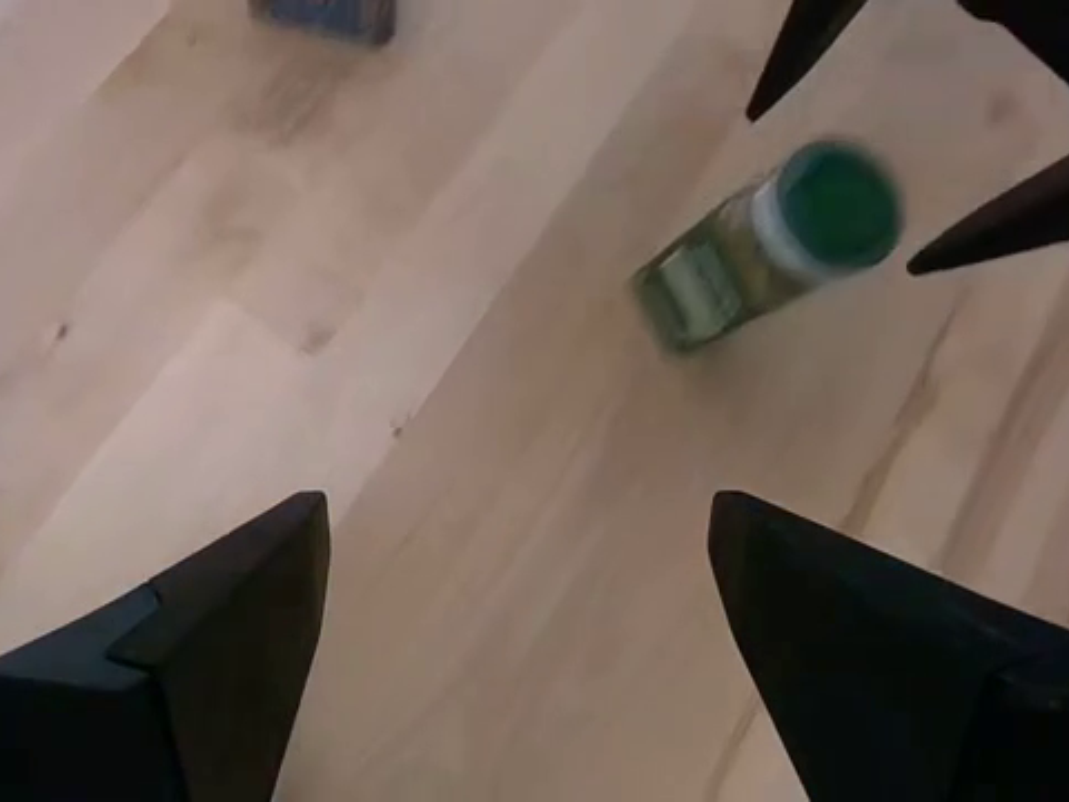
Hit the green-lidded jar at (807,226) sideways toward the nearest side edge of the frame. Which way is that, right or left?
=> right
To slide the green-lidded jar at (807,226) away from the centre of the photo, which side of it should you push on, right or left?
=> left
